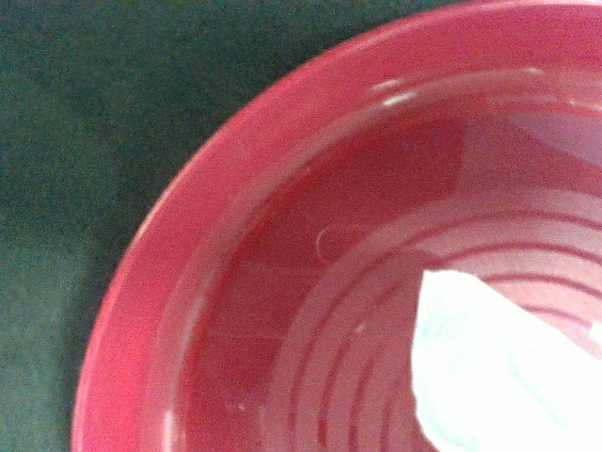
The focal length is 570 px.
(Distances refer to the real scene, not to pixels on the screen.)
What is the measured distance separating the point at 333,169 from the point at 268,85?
0.025 metres

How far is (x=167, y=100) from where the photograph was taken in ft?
0.436

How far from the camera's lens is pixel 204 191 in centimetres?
11.9

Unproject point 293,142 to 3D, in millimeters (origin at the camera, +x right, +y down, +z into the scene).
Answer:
(-2, -18, 122)

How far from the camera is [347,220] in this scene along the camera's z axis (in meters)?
0.130

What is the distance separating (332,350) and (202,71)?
7.1 centimetres

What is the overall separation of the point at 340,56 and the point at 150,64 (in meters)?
0.049

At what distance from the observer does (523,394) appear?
0.409 feet

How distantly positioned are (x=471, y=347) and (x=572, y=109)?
0.182 feet

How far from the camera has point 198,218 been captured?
123mm

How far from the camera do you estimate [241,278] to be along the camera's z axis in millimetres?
131

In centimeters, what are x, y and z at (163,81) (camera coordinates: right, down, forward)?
(-3.2, -3.4, 13.3)

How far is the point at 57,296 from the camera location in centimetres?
13.5

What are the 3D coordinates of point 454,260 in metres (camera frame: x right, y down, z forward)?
(0.034, 0.008, 0.129)

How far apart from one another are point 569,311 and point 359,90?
0.220ft

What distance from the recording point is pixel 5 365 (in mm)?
136

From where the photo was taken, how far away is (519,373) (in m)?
0.125

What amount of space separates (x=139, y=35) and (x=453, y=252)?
0.087 m
